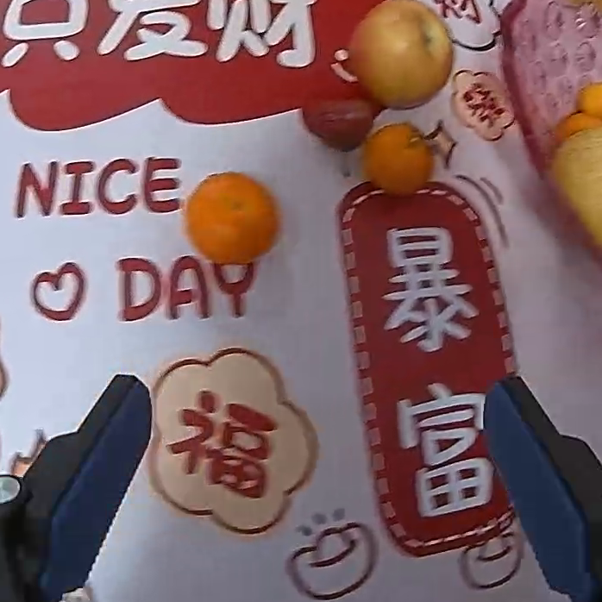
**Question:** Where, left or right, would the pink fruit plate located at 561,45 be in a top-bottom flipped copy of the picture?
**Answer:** right

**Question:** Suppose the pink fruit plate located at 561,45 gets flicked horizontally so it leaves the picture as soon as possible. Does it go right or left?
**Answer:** right

